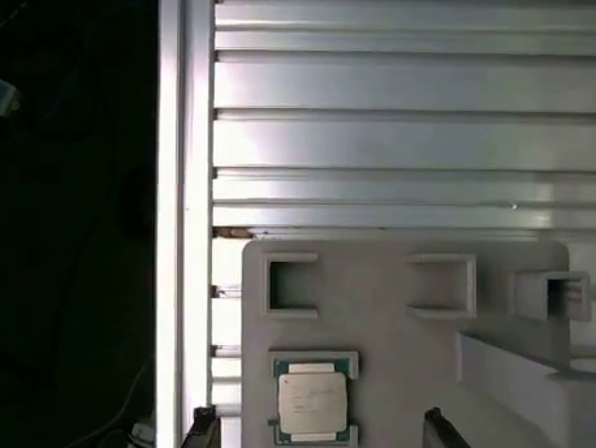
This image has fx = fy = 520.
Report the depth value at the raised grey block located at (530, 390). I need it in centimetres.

About 22.9 cm.

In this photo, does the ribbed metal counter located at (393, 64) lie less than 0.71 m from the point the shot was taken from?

yes

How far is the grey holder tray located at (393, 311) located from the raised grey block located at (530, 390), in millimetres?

I'd say 118 mm.

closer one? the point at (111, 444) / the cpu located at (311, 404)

The cpu located at (311, 404) is nearer the lens.

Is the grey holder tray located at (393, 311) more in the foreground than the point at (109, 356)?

yes

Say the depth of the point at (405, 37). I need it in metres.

It's 0.359 m away.

